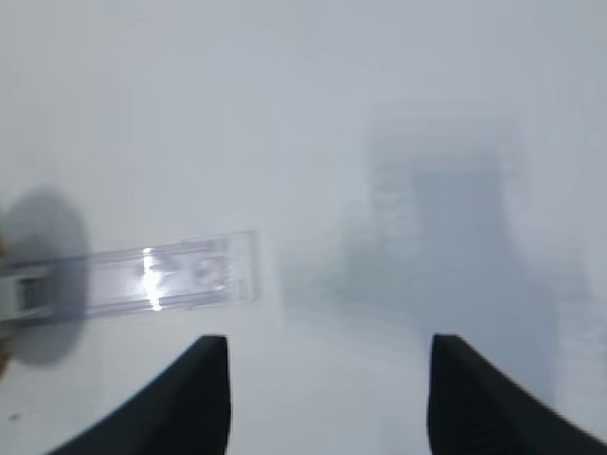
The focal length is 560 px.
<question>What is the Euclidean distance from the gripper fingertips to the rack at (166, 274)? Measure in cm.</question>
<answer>19.9 cm</answer>
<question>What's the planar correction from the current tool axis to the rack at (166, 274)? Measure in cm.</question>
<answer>8.7 cm to the left, 5.1 cm down</answer>
